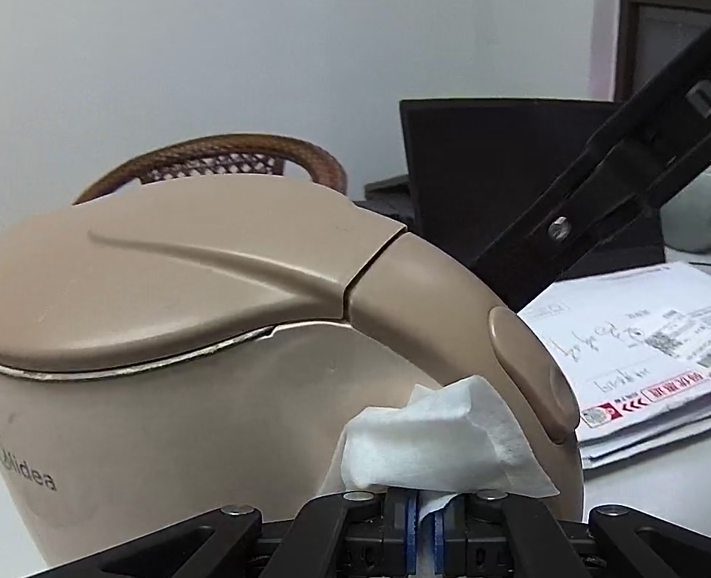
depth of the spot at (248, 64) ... 5.1 feet
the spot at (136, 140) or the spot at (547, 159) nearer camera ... The spot at (547, 159)
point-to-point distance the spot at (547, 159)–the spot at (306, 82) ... 4.0 feet
